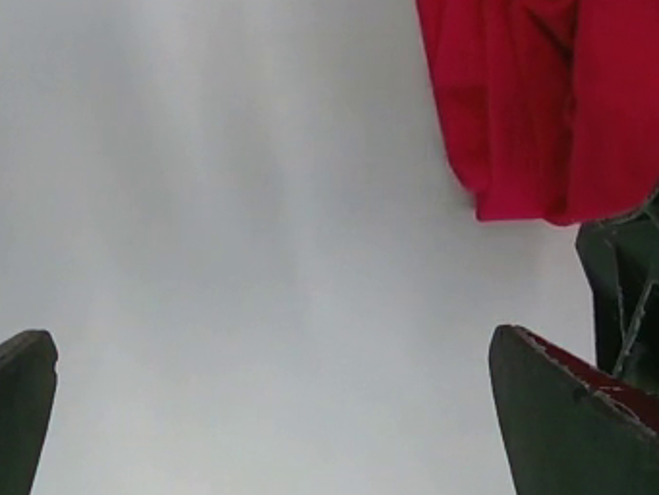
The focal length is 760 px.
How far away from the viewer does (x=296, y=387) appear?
0.313 m

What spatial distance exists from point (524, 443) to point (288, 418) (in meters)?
0.192

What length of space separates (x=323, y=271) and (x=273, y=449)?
0.077m

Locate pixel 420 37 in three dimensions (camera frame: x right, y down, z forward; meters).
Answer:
(0.037, -0.088, 0.319)

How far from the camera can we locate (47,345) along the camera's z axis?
0.141 m

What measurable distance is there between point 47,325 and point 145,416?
53 millimetres

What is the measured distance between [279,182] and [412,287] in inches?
2.91

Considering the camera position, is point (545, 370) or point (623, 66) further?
point (623, 66)

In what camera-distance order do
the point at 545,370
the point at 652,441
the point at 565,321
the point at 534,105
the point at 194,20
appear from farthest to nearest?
1. the point at 565,321
2. the point at 534,105
3. the point at 194,20
4. the point at 545,370
5. the point at 652,441

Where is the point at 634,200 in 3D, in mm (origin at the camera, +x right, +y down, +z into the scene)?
(118, -18, 302)

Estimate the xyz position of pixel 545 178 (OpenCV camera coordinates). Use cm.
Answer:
(8.9, -2.9, 32.0)

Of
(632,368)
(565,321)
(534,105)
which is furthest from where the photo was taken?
(565,321)

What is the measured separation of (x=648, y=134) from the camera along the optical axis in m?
0.295

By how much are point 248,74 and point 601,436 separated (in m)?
0.227

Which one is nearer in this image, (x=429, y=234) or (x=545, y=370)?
(x=545, y=370)

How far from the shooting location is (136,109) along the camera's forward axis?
283mm

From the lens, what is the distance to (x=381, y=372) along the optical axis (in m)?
0.325

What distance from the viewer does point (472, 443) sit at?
34.2 cm

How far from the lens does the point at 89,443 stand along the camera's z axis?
287mm

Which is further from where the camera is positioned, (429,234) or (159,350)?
(429,234)

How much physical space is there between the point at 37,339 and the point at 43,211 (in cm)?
15.1

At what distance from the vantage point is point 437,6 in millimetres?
315

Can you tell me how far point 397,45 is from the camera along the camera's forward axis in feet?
1.035
